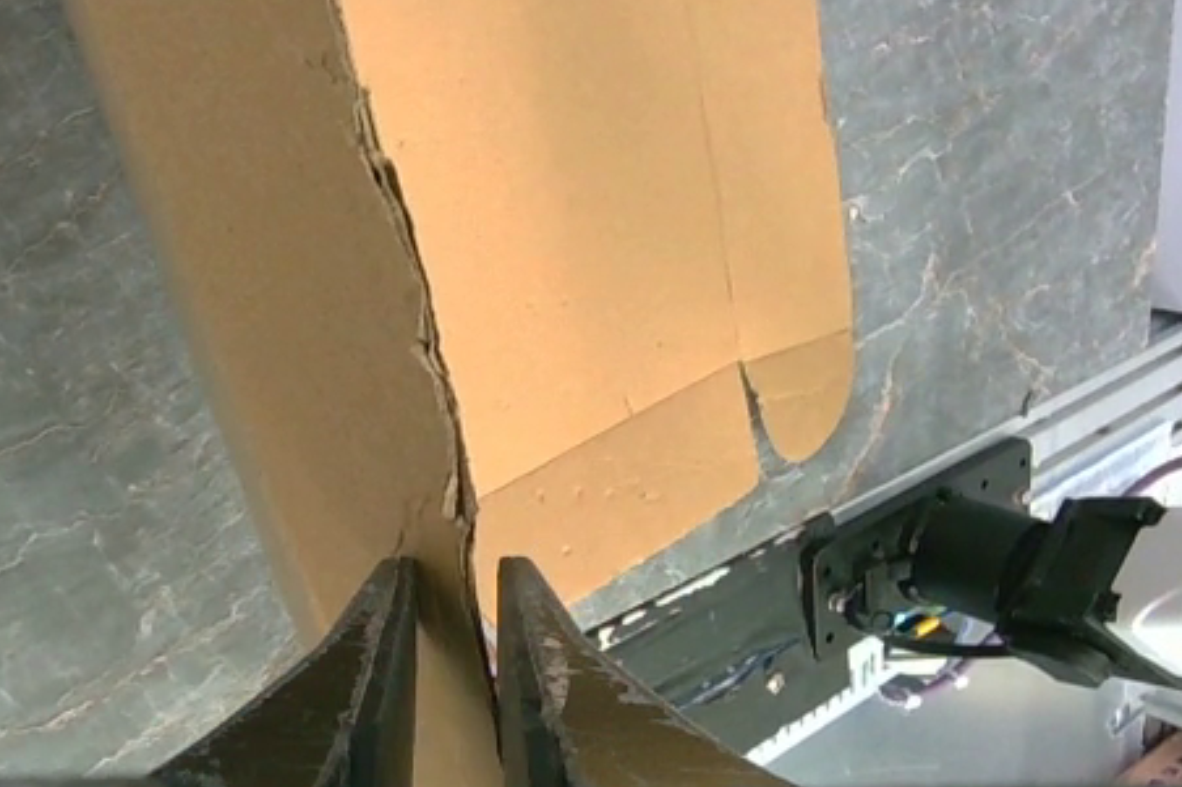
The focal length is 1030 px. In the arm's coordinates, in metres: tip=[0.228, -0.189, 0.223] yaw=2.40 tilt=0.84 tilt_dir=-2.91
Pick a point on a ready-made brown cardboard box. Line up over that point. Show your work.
Ready-made brown cardboard box: pixel (458, 84)
Going straight down, the gripper lands at: (444, 574)
Error right in the image ≈ 0.132 m
Error up in the image ≈ 0.099 m
Image right, in the arm's axes = (cos(yaw), sin(yaw)) = (cos(2.40), sin(2.40)) = (-0.737, 0.675)
Image up, in the arm's axes = (-sin(yaw), cos(yaw)) = (-0.675, -0.737)
Move = error right × image right + error up × image up = 0.132 × (-0.737, 0.675) + 0.099 × (-0.675, -0.737) = (-0.164, 0.016) m
New position = tip + move = (0.228, -0.189) + (-0.164, 0.016) = (0.064, -0.173) m
Length of the move = √((-0.164)² + 0.016²) = 0.165 m
Lined up to begin with (within 0.02 m)? 0.165 ≥ 0.02, so no
